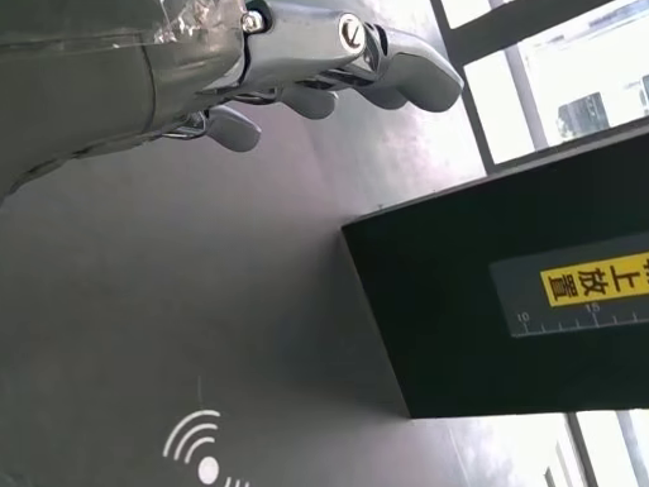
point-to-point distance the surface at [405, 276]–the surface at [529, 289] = 7.9 centimeters.
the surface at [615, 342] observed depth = 28.9 centimeters.
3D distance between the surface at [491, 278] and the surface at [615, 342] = 7.3 centimeters.
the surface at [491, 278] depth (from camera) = 32.0 centimeters.
